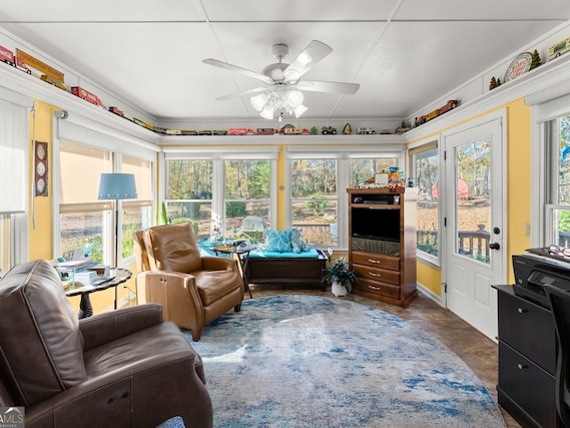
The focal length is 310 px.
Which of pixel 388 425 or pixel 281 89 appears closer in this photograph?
pixel 388 425

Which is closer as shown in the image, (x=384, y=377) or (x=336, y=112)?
(x=384, y=377)

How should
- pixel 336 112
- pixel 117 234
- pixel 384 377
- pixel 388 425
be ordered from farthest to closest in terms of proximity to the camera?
pixel 336 112 → pixel 117 234 → pixel 384 377 → pixel 388 425

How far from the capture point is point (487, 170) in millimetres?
3015

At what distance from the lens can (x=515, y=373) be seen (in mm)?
1813

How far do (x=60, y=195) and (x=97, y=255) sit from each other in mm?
861

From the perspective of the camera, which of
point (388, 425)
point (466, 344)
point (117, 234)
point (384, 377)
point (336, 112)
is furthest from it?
point (336, 112)

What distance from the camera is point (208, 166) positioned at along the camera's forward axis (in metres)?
4.80

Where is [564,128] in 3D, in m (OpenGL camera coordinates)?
(1.99, 0.61, -2.25)

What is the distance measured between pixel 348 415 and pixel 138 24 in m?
2.80

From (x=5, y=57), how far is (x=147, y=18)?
999 mm

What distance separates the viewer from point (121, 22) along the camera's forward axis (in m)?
2.05

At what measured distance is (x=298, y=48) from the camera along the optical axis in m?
2.44

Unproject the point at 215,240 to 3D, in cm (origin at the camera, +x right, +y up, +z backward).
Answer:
(-103, -39, -461)

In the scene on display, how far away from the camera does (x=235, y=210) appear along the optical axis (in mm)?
4839

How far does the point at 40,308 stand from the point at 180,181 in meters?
3.82

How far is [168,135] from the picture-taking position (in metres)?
4.59

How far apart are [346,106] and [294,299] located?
2543 mm

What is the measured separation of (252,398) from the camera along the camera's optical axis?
1.97m

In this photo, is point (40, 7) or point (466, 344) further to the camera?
point (466, 344)

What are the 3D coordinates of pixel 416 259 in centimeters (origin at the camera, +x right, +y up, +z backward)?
(169, -58, -406)

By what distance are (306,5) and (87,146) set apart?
2.56 m

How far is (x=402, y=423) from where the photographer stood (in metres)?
1.76
